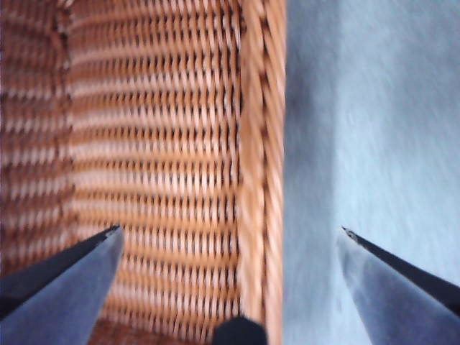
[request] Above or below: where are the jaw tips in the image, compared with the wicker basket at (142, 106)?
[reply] below
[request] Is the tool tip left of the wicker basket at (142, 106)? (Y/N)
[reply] N
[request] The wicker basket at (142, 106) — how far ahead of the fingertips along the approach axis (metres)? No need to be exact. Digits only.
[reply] 0.09
